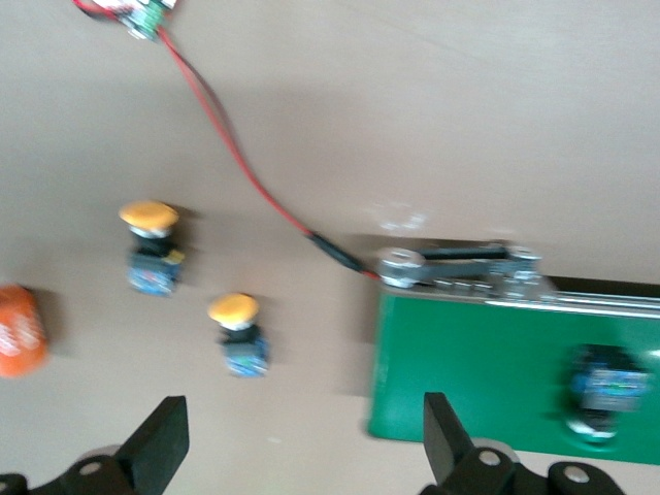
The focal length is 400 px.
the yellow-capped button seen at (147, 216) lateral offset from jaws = Left 14.4 centimetres
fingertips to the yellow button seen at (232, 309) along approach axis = 20.3 centimetres
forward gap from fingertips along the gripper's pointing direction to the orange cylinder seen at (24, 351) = 21.9 centimetres
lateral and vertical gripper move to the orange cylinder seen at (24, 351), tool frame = Left 29.3 centimetres, then down 5.4 centimetres
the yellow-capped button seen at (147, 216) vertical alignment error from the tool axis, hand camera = Up 7.7 centimetres
